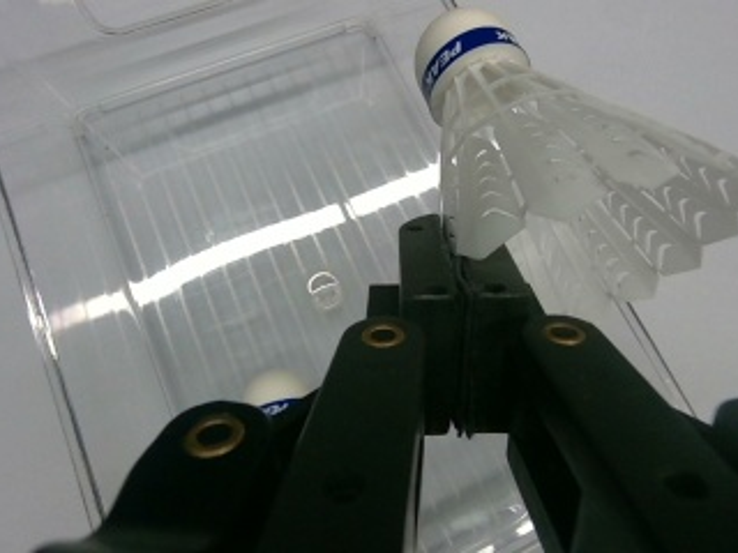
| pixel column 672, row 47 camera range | 262 mm |
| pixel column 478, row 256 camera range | 99 mm |
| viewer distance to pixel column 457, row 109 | 106 mm |
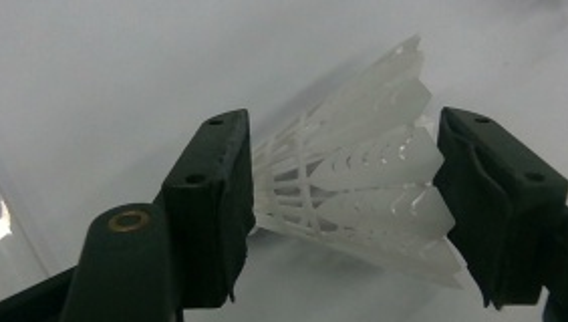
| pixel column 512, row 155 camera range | 81 mm |
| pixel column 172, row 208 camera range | 78 mm |
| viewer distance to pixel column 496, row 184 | 79 mm |
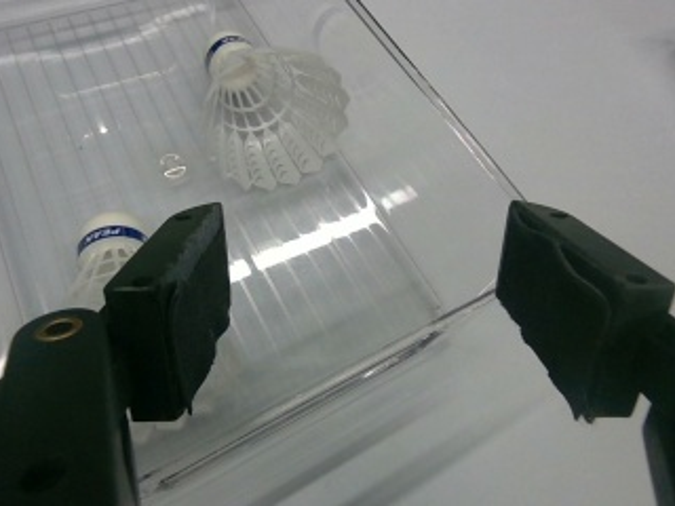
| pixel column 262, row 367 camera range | 178 mm |
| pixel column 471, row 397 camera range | 184 mm |
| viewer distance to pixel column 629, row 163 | 254 mm |
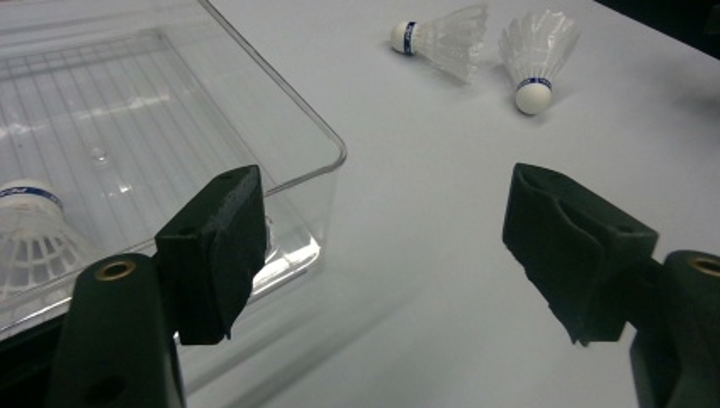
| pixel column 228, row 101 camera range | 264 mm |
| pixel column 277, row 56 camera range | 310 mm |
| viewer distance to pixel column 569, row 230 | 79 mm |
